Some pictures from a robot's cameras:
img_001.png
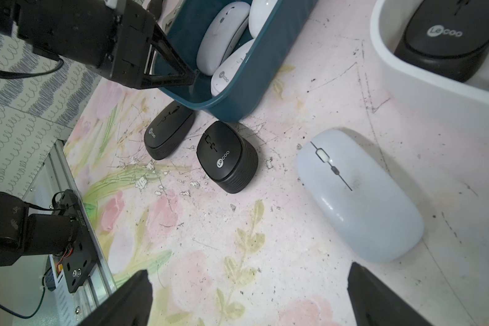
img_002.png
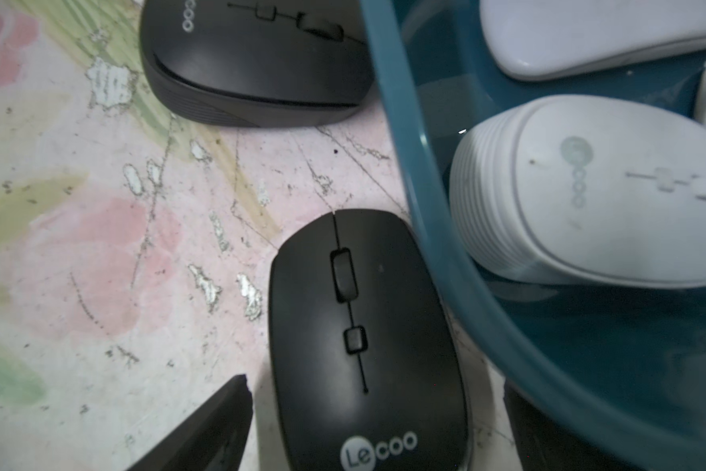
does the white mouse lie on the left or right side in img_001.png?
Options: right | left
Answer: right
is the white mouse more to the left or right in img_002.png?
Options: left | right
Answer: right
